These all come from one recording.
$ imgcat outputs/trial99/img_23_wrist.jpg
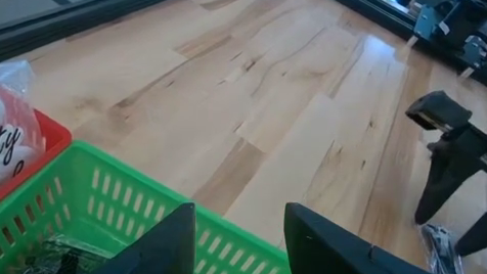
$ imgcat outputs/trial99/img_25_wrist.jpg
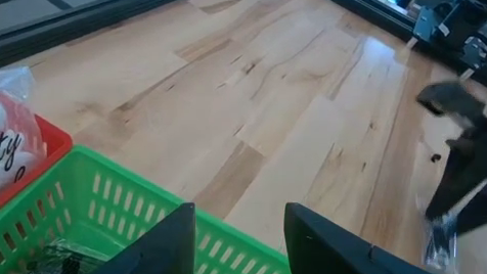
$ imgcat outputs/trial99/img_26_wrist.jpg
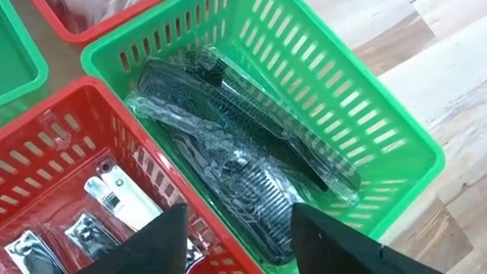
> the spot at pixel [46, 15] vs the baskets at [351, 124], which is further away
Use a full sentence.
Comparing the baskets at [351, 124] and the spot at pixel [46, 15], the more distant object is the baskets at [351, 124].
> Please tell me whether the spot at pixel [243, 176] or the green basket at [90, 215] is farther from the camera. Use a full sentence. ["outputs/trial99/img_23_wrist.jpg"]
Of the spot at pixel [243, 176] and the green basket at [90, 215], the one farther from the camera is the spot at pixel [243, 176].
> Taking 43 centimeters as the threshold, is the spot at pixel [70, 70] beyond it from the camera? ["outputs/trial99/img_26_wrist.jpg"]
No
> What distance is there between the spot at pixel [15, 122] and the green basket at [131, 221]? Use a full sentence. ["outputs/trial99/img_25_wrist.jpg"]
A straight line from the spot at pixel [15, 122] to the green basket at [131, 221] would be 8.1 centimeters long.
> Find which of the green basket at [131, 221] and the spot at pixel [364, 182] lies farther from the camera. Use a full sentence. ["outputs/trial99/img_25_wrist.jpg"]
Of the green basket at [131, 221] and the spot at pixel [364, 182], the one sitting further away is the spot at pixel [364, 182].
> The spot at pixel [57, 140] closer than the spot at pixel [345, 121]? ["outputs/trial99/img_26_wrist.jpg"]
Yes
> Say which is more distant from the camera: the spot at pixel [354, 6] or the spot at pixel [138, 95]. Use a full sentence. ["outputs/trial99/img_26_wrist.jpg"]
Of the spot at pixel [354, 6] and the spot at pixel [138, 95], the camera is farther from the spot at pixel [354, 6].
